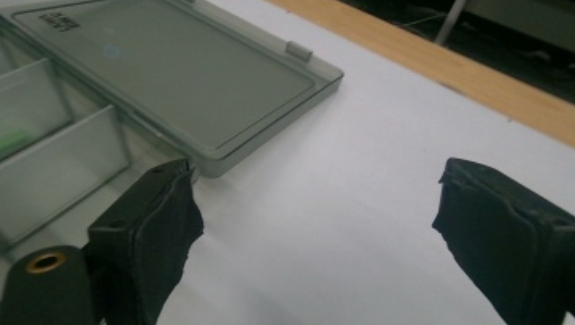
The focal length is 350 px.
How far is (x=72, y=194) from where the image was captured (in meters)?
0.157

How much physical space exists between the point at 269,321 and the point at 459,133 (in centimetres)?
17.8

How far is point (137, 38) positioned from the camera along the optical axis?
0.247 meters

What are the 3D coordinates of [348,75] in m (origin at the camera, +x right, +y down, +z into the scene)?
(0.046, -0.066, 0.261)

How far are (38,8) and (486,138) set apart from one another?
323 mm

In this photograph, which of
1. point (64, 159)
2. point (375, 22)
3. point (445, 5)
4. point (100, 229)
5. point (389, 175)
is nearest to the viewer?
point (100, 229)

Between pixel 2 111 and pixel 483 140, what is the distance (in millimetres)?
278

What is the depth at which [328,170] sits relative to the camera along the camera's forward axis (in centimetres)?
20.0

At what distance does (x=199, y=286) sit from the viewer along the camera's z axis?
14.9 cm

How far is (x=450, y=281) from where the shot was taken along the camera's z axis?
0.168m

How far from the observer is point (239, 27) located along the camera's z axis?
0.280 meters

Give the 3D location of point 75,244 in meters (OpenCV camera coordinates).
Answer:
(-0.093, 0.036, 0.150)

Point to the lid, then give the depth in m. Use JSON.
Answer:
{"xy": [164, 62], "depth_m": 0.235}

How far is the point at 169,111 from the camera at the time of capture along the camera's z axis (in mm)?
205

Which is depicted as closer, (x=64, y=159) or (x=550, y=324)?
(x=550, y=324)

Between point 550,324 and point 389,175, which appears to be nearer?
point 550,324

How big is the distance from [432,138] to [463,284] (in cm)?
9.9

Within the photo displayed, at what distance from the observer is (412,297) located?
0.525 ft
